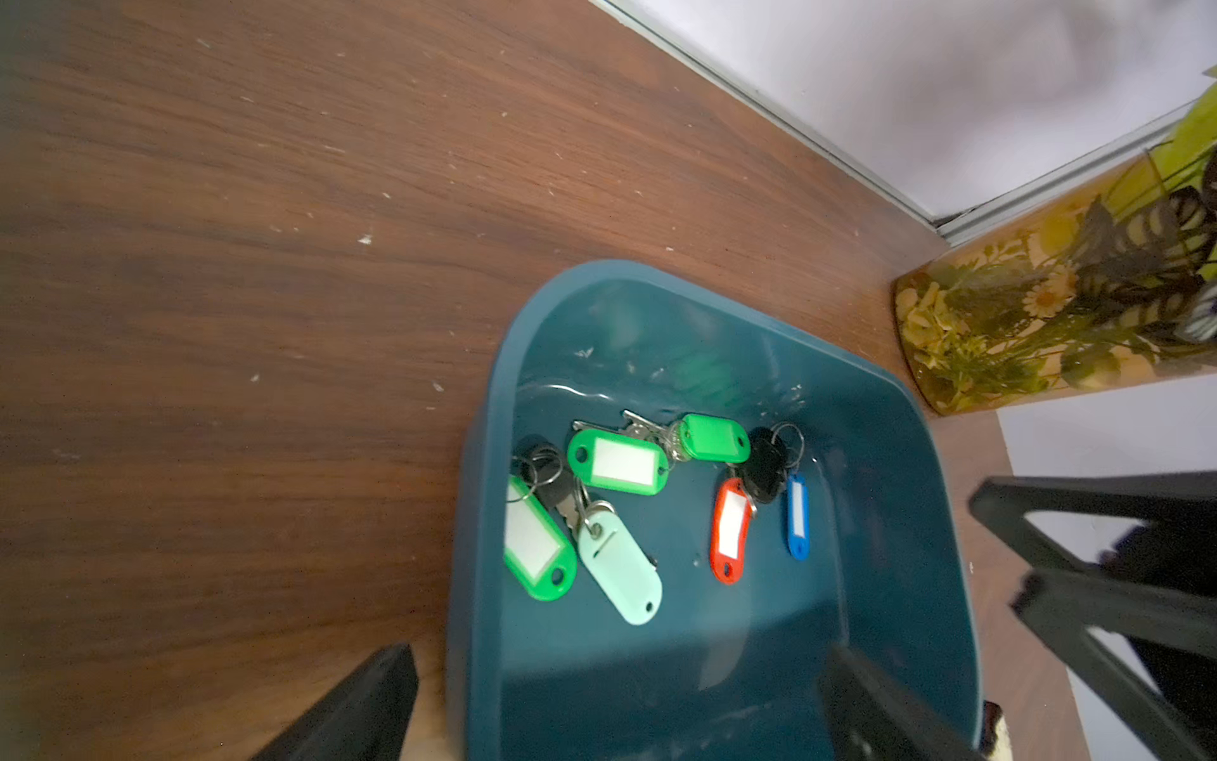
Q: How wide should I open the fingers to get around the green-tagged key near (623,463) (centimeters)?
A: 2.2 cm.
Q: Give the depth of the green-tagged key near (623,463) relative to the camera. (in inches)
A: 7.2 in.
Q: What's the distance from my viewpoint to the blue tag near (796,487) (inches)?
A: 9.8 in.
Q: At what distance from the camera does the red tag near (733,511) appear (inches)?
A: 8.6 in.
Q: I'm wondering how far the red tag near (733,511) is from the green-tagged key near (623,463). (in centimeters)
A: 7.4 cm.
